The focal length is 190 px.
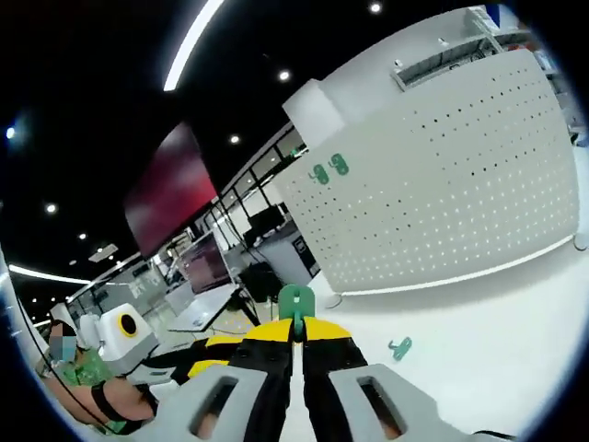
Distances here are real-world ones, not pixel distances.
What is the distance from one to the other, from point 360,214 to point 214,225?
6264mm

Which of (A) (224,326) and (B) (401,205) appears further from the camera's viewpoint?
(A) (224,326)

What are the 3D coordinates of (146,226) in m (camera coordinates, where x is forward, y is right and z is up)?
(0.672, -0.668, 0.003)

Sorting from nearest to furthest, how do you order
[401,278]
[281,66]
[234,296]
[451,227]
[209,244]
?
[451,227]
[401,278]
[234,296]
[209,244]
[281,66]

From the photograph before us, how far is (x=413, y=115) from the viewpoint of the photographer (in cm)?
23.8

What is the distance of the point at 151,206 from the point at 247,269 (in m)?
2.164

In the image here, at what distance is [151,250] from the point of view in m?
0.697

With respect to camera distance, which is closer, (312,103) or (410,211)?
(410,211)

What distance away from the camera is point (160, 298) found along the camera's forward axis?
14.578ft

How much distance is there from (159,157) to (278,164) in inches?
148.61

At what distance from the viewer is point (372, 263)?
1.368 feet

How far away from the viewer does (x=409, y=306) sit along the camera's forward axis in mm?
330

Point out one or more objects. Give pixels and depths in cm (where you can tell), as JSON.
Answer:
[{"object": "loose green hook", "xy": [400, 348], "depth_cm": 23.1}, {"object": "table", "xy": [488, 368]}, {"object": "plate", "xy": [442, 184], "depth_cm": 25.8}]

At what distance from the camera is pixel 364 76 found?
199.0 centimetres

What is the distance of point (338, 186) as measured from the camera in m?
0.388

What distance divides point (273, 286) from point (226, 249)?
11.645 feet

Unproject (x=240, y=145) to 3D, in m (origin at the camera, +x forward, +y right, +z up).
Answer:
(4.030, -1.302, 1.865)

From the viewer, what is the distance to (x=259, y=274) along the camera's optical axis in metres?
2.607
